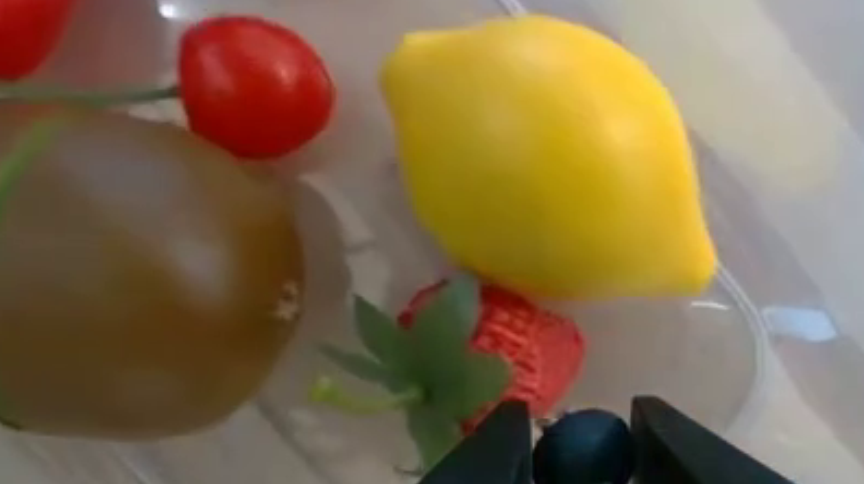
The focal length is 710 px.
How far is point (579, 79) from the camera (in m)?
0.10
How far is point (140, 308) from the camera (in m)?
0.10
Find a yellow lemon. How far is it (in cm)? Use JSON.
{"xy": [548, 160], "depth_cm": 10.3}
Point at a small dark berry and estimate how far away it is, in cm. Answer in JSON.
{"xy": [579, 461], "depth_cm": 9.6}
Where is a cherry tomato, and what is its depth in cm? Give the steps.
Location: (254, 86)
Edge pixels: (180, 88), (334, 88)
Apparent size = 334 - 180 = 154 px
Actual size ≈ 2.5 cm
Distance from the camera = focal length * actual size / apparent size = 710 * 2.5 / 154 = 11.5 cm
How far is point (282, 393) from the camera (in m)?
0.15
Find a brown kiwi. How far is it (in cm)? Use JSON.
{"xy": [70, 271], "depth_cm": 10.0}
